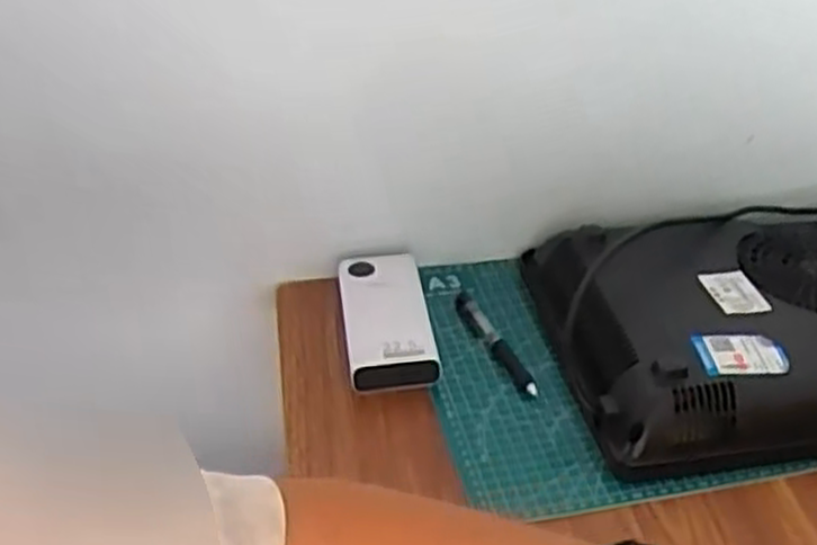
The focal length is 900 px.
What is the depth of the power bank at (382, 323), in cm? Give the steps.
Opposite edges: (381, 255), (397, 389)
Real span across the line of sight ≈ 11.0 cm
Span in pixels = √((397 - 381)² + (389 - 255)²) = 135 px
Distance = focal length · real span / span in pixels = 900 · 11.0 / 135 = 73.3 cm
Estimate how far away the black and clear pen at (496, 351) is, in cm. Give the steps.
Opposite edges: (456, 295), (535, 398)
Real span across the line of sight ≈ 10.6 cm
Span in pixels = √((535 - 456)² + (398 - 295)²) = 130 px
Distance = focal length · real span / span in pixels = 900 · 10.6 / 130 = 73.4 cm
